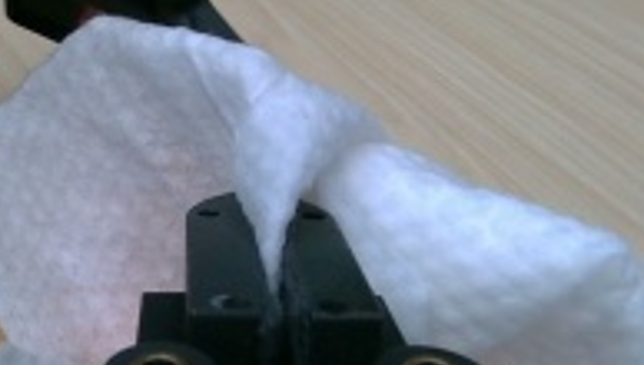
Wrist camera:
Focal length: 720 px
What depth does the camera see point (224,320) at?
Answer:
Roughly 7.3 centimeters
At what distance from the camera does the wipe at pixel (144,190) appear?
Answer:
Roughly 12.2 centimeters
Point (363,91) and point (539,280): which of them is farther from the lens?
Answer:
Point (363,91)
distance from camera to point (565,104)?
Answer:
Roughly 32.9 centimeters
i need the depth for point (124,144)
Answer:
Roughly 12.1 centimeters
Estimate how far from the lens point (224,190) is.
Answer:
Roughly 12.0 centimeters
